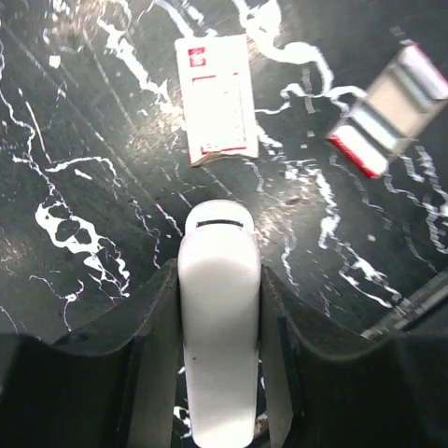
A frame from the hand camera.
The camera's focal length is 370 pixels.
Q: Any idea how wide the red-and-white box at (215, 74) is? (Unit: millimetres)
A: It's about 39 millimetres across.
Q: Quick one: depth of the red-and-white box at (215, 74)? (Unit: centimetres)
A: Its depth is about 20.2 centimetres.
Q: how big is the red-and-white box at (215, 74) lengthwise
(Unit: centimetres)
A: Roughly 6.4 centimetres.
